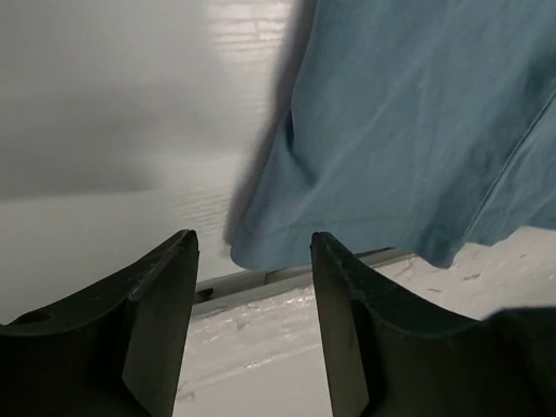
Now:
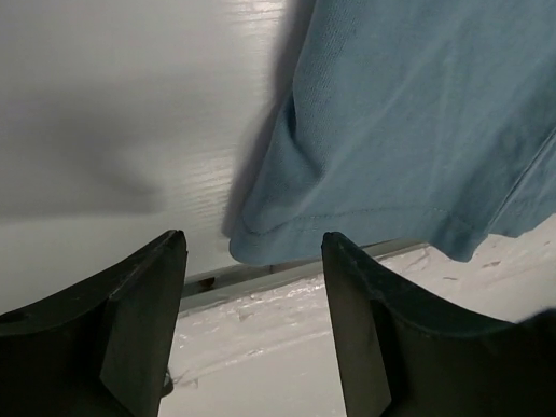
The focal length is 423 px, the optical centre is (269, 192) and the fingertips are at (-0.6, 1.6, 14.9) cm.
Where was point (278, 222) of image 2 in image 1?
[277, 228]
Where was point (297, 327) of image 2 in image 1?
[291, 338]
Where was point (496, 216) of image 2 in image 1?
[471, 225]
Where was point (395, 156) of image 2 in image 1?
[380, 169]
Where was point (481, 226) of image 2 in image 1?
[458, 235]
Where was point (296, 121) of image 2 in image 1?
[294, 134]
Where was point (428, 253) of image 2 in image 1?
[412, 264]
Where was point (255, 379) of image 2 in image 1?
[250, 395]
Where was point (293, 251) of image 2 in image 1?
[289, 257]
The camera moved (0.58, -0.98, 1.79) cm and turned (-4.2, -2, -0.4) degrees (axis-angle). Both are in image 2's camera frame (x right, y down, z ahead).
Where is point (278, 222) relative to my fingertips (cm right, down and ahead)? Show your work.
Same point in image 1: (277, 228)
Lens distortion: small
Corrected for the turn = (277, 228) rotated by (4.2, 2, 0.4) degrees = (292, 197)
Parallax in y = 197 - 222 = -25 px
Pixels from centre = 197 - 192 = 5 px
Depth = (focal length * move down - pixels from centre * move ahead) / parallax = (423 * (-0.98) - 5 * 1.79) / (-25) = (-414.54 - 8.95) / (-25) = -423.49 / (-25) = 16.9 cm
Right of the camera = (x - centre x) * depth / focal length = (278 - 269) * 16.9 / 423 = 0.4 cm
Down from the camera = (y - centre y) * depth / focal length = (222 - 192) * 16.9 / 423 = 1.2 cm
From the fingertips = (right, down, depth) - fingertips = (0.4, 1.2, 16.9) - (-0.6, 1.6, 14.9) = (1.0, -0.4, 2.0) cm
Between the fingers? no
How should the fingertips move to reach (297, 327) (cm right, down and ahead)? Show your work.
Same point in image 1: (291, 338)
Lens distortion: small
Corrected for the turn = (291, 338) rotated by (4.2, 2, 0.4) degrees = (304, 305)
Parallax in y = 305 - 327 = -22 px
Pixels from centre = 305 - 192 = 113 px
Depth = (focal length * move down - pixels from centre * move ahead) / parallax = (423 * (-0.98) - 113 * 1.79) / (-22) = (-414.54 - 202.27) / (-22) = -616.81 / (-22) = 28.0 cm
Right of the camera = (x - centre x) * depth / focal length = (297 - 269) * 28.0 / 423 = 1.9 cm
Down from the camera = (y - centre y) * depth / focal length = (327 - 192) * 28.0 / 423 = 8.9 cm
From the fingertips = (right, down, depth) - fingertips = (1.9, 8.9, 28.0) - (-0.6, 1.6, 14.9) = (2.5, 7.3, 13.1) cm
Between the fingers? no
